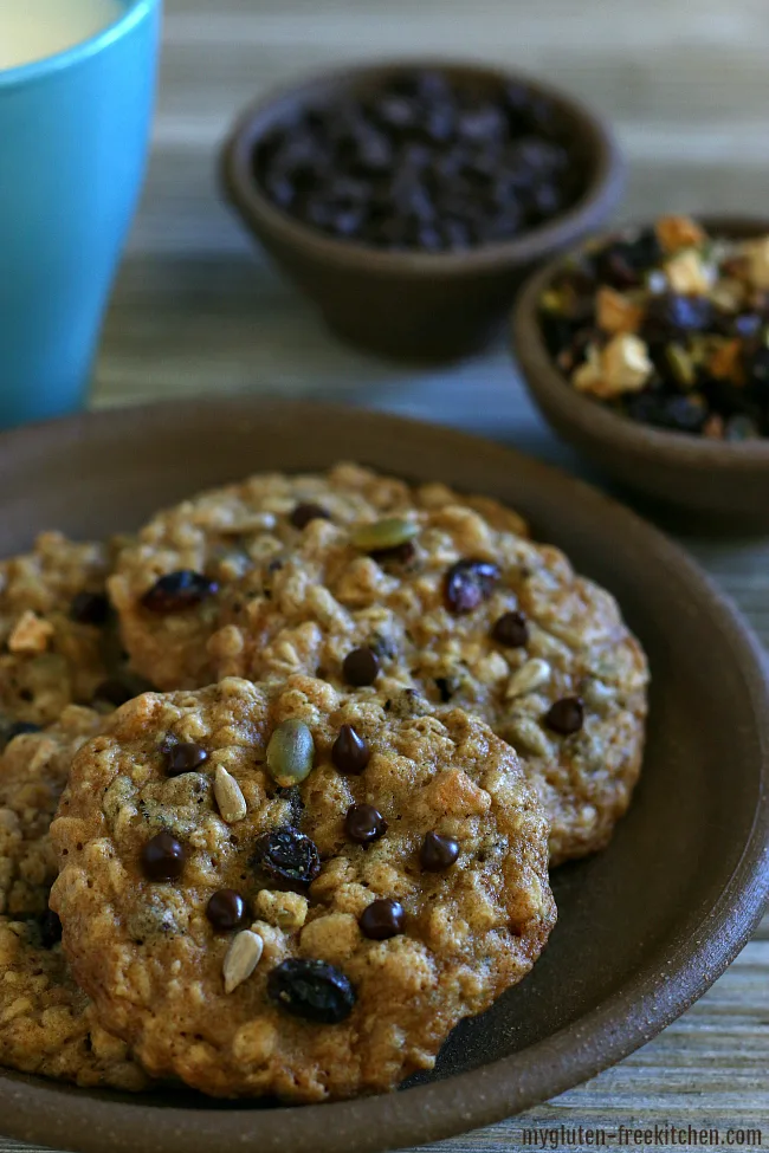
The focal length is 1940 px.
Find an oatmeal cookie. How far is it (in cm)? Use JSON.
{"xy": [296, 882], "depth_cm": 28.7}
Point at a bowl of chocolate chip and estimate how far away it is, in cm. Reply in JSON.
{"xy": [418, 196], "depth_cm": 42.0}
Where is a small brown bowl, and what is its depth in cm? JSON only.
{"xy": [413, 280], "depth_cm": 40.4}
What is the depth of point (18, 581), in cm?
34.8
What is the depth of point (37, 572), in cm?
35.0
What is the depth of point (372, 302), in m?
0.42
